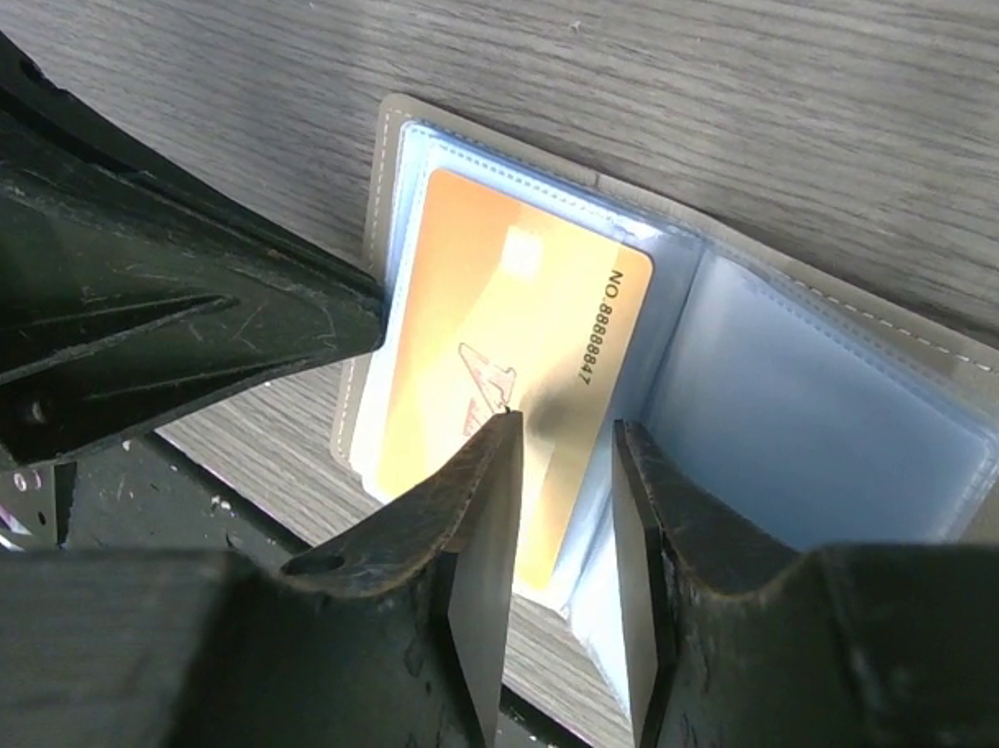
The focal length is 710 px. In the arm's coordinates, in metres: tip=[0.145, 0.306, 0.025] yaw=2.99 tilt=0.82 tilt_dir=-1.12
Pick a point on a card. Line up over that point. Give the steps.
Card: at (525, 287)
Going straight down, the gripper lands at: (568, 432)
Offset right in the picture ≈ -0.010 m
Offset up in the picture ≈ 0.031 m
Picture right, in the arm's axes = (cos(yaw), sin(yaw)) = (cos(2.99), sin(2.99)) = (-0.989, 0.151)
Picture up, in the arm's axes = (-sin(yaw), cos(yaw)) = (-0.151, -0.989)
Move = offset right * picture right + offset up * picture up = -0.010 * (-0.989, 0.151) + 0.031 * (-0.151, -0.989) = (0.005, -0.032) m
Target = tip + move = (0.145, 0.306) + (0.005, -0.032) = (0.150, 0.274) m
Length of the move = sqrt(0.005^2 + (-0.032)^2) = 0.032 m
Lined up before the move (within 0.02 m)? 0.032 >= 0.02, so no
